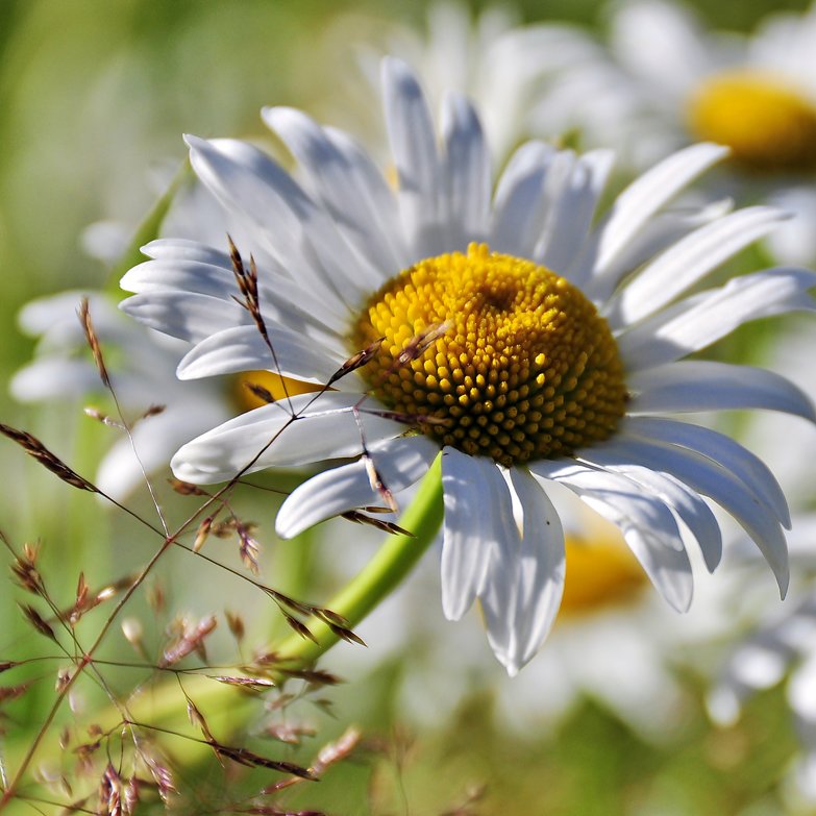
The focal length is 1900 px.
Input: distance from camera to the white petal at <283, 437>?
Options: 4.4 inches | 2.0 inches | 3.0 inches
Output: 4.4 inches
Input: Let me know how far beyond the point at <227, 356> the point at <628, 300> sits along the viewing direction.
Options: 2.3 inches | 1.1 inches
Output: 1.1 inches
Input: Tell me how far it is between the yellow disc floret at <494, 356> and the white petal at <283, 437>.
Options: 0.7 inches | 1.1 inches
Output: 0.7 inches
Input: Where along the depth axis is the white daisy flower at <483, 346>, counting from the camera?
Options: 8.9 inches | 4.9 inches
Output: 4.9 inches
Input: From where this photo was taken, how far away is the yellow disc floret at <494, 356>?
Options: 1.6 inches | 4.9 inches | 8.6 inches | 2.8 inches
Output: 4.9 inches
Input: Quick one: depth of the point at <385, 314>?
Options: 2.3 inches | 5.0 inches
Output: 5.0 inches
Input: The point at <672, 228> is less than 2 inches from camera, true?
Options: Yes | No
Output: No
